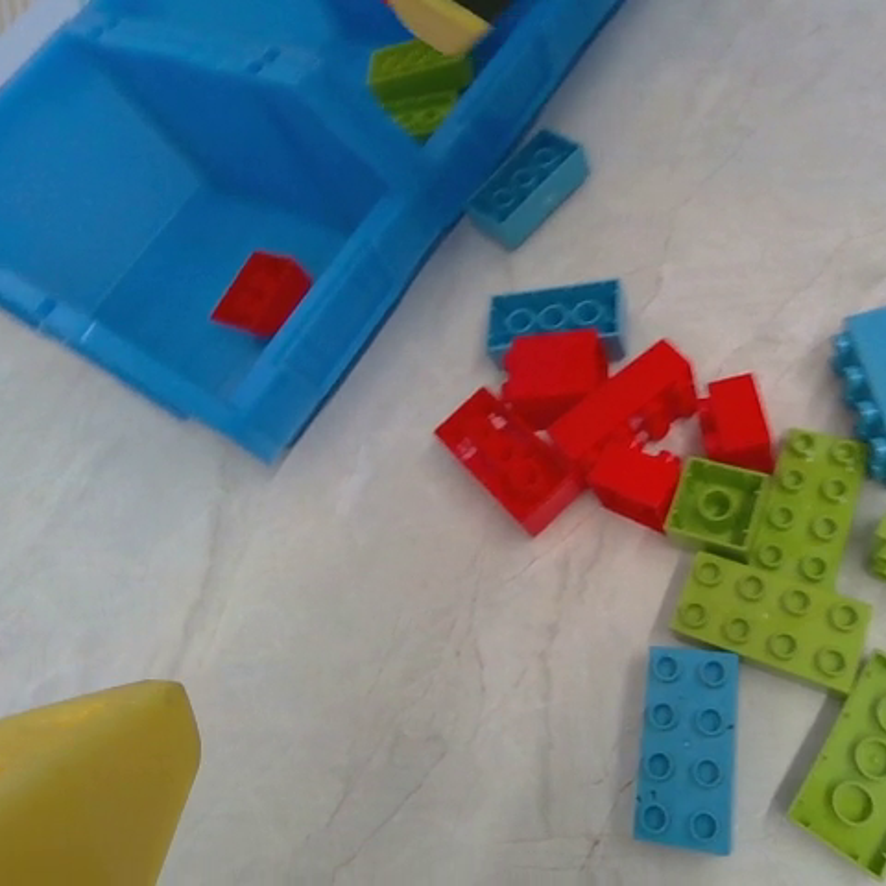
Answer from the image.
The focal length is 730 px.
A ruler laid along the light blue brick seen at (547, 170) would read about 2.7 inches.
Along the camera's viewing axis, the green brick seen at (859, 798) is 9.1 inches out.
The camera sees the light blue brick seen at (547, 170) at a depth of 15.0 inches.
